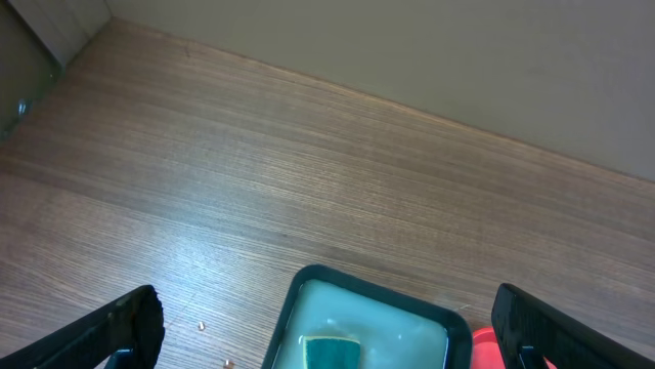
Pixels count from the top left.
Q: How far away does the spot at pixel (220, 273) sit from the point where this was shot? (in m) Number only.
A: 0.368
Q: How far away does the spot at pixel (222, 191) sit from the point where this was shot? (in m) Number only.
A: 0.410
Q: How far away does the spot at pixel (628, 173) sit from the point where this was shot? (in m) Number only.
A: 0.471
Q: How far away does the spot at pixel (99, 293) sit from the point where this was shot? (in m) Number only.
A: 0.348
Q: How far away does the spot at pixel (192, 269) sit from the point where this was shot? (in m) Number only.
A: 0.367
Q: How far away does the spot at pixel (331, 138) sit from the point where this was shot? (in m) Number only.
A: 0.456
